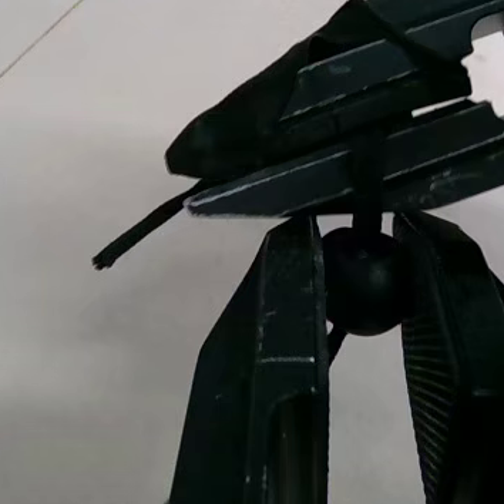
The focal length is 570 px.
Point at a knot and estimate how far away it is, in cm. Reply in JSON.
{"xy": [362, 279], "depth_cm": 8.6}
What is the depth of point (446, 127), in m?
0.085
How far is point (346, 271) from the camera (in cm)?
8.7
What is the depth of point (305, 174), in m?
0.086
